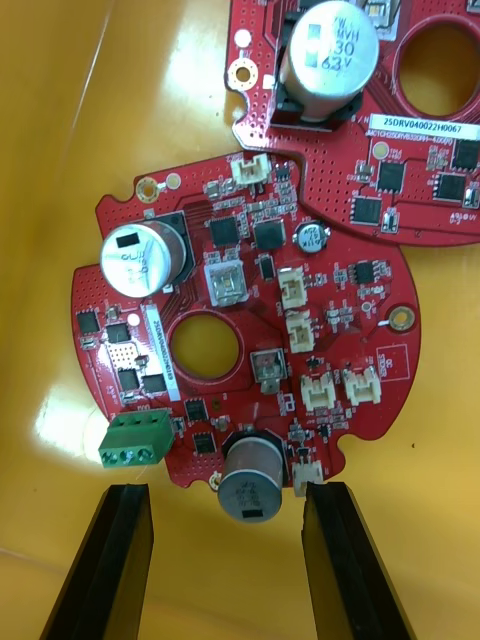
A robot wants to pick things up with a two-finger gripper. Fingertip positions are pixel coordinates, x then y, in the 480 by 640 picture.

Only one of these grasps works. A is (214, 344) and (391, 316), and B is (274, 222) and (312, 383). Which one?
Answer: A

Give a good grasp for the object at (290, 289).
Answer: [[238, 316], [354, 295]]

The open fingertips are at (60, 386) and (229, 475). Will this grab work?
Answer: No

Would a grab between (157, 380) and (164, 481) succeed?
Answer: Yes

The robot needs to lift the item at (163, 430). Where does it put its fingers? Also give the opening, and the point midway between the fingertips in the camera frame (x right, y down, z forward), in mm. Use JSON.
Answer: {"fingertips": [[133, 381], [150, 478]], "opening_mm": 31, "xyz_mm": [-25, 34, 110]}

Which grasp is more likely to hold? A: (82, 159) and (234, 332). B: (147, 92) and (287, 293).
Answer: A

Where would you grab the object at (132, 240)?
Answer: [[122, 175], [187, 323]]

